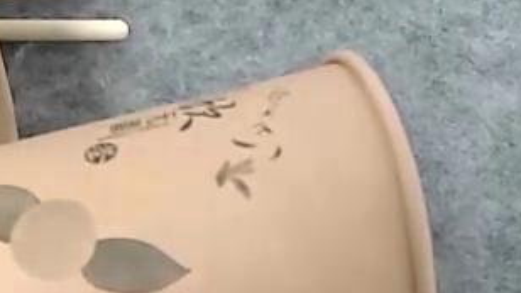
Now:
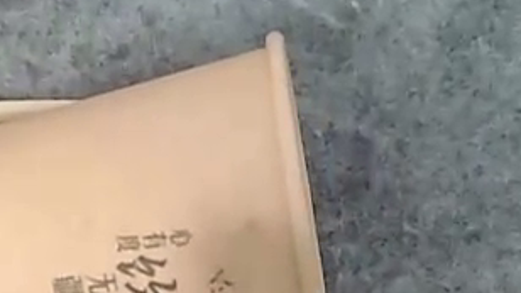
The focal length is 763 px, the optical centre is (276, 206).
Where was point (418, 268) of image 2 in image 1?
out of view
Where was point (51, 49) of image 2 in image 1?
hidden
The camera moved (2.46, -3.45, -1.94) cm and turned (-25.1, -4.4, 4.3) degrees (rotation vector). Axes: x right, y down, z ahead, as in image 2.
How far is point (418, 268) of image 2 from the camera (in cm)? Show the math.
In image 1: out of view, so can't triangulate
Depth ≈ 19.9 cm
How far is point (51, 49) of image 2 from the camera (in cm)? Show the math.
In image 1: hidden, so can't triangulate
Depth ≈ 19.4 cm
